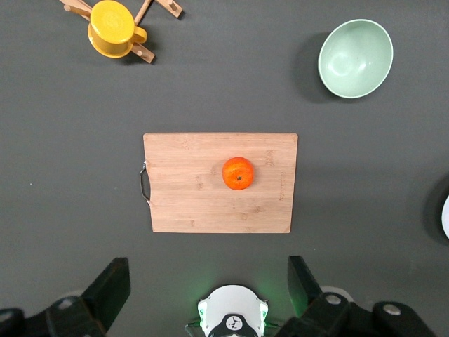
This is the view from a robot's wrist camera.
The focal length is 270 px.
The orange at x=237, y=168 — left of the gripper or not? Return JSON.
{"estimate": false}
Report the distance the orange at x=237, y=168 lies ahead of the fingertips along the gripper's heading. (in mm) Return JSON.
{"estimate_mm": 380}
